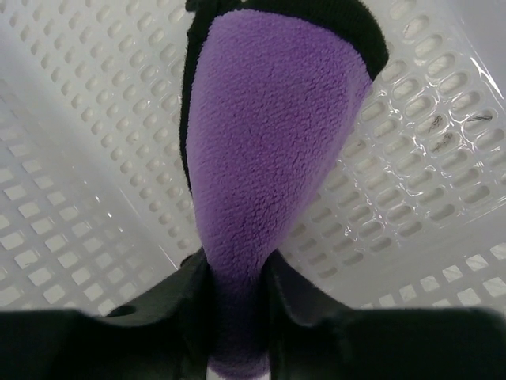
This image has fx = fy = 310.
Operator: For the small soft purple microfibre towel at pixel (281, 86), what's the left/right correction for the gripper in cm? Leave out the unit. Count left as positive.
Robot: -1.5
